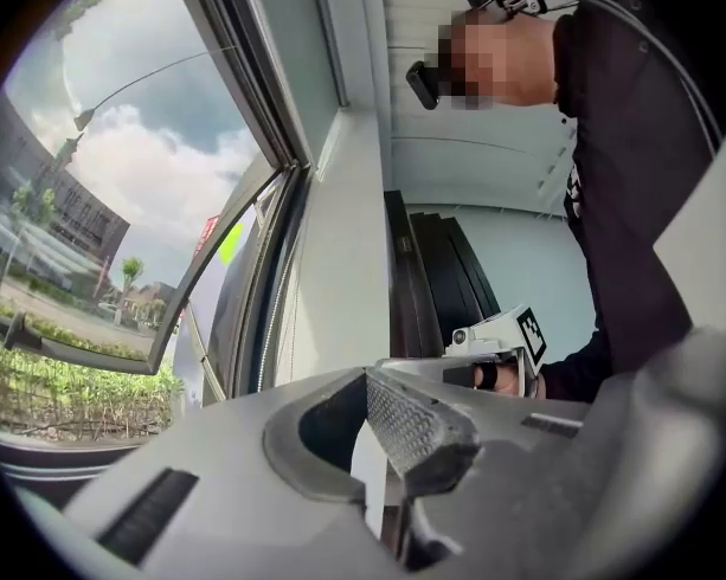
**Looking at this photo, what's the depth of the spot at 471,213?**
~65.4 inches

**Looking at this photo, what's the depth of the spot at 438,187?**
~61.1 inches

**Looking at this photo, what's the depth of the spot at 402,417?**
~3.0 inches

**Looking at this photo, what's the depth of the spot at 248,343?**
~12.5 inches

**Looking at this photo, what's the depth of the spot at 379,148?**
~22.8 inches

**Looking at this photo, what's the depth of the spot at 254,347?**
~13.1 inches

